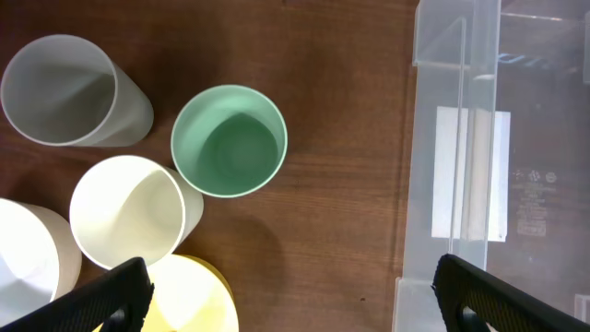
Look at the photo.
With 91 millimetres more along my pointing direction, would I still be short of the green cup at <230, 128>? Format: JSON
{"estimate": true}
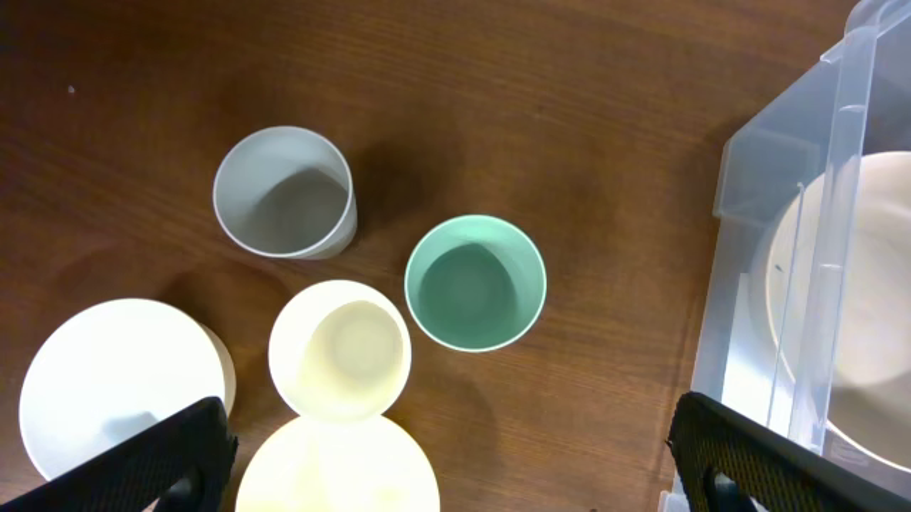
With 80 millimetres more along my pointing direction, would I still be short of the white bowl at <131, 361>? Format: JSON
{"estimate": true}
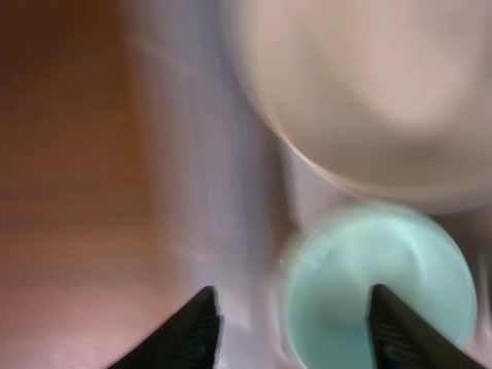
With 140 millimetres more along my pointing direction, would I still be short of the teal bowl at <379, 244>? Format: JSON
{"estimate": false}
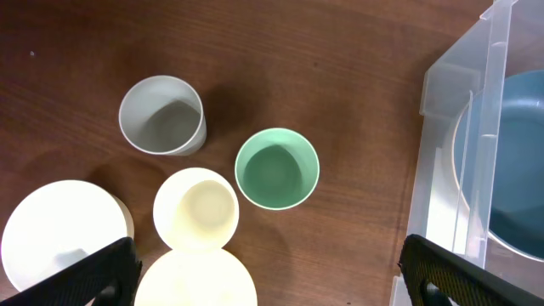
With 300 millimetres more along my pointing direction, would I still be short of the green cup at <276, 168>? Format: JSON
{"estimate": false}
